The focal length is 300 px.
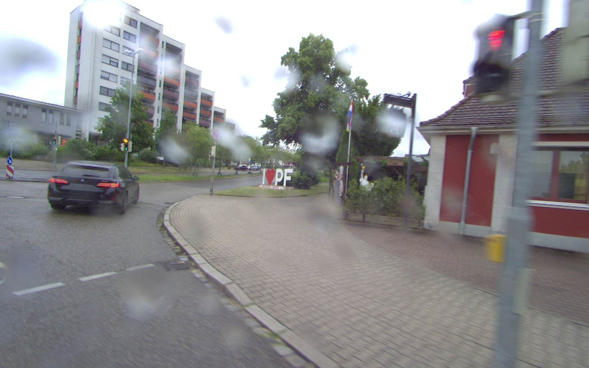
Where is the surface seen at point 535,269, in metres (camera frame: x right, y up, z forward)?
(1.63, -0.50, 2.05)

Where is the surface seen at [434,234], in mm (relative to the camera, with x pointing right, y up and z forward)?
(4222, -1248, 9216)

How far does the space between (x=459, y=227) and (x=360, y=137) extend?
396 inches

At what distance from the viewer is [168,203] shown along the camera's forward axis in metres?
14.4

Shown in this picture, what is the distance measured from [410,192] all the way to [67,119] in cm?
5880

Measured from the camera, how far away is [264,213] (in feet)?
39.4

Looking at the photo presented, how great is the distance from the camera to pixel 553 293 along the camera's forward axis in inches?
188

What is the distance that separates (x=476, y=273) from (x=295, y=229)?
15.3 feet

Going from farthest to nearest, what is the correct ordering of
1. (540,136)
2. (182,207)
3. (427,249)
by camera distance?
(182,207)
(427,249)
(540,136)

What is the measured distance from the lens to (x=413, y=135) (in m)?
9.75

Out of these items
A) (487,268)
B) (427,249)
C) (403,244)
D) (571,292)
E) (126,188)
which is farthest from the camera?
(126,188)

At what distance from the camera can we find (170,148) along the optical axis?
45480 millimetres

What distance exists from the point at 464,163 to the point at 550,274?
4523 mm

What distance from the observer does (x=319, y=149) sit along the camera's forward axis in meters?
29.7

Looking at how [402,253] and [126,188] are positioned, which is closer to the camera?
[402,253]

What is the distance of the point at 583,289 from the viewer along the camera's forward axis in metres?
5.09

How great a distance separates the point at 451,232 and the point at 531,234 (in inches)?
327

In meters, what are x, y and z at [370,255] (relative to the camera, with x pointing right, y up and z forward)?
(1.57, -1.28, 6.39)

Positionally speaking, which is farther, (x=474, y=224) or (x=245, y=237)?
(x=474, y=224)

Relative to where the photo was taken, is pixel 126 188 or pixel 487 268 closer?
pixel 487 268

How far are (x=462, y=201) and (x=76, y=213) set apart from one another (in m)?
11.4

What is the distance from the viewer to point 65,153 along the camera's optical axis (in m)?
37.0

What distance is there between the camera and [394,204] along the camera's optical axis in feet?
33.9
